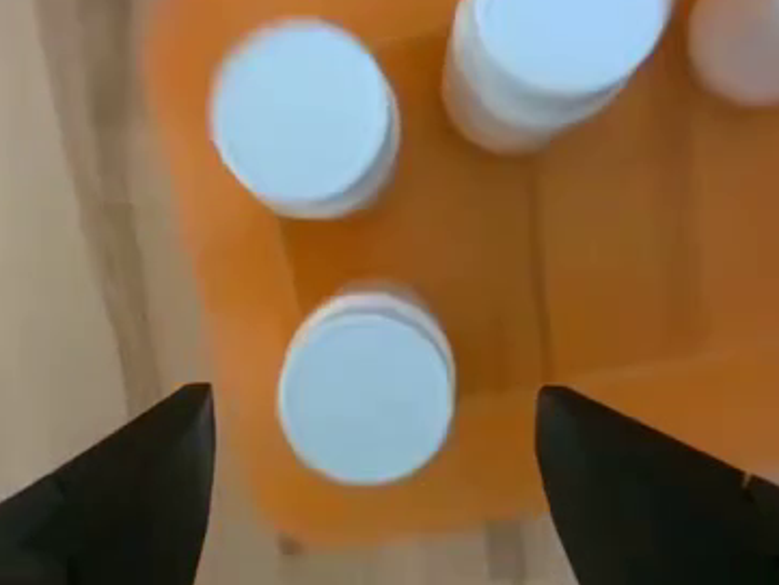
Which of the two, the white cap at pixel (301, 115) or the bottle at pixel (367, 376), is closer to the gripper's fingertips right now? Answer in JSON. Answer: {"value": "bottle"}
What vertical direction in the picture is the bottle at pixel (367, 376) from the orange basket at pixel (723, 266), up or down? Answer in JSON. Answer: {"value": "down"}
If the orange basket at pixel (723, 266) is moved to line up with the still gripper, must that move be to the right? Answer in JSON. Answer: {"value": false}
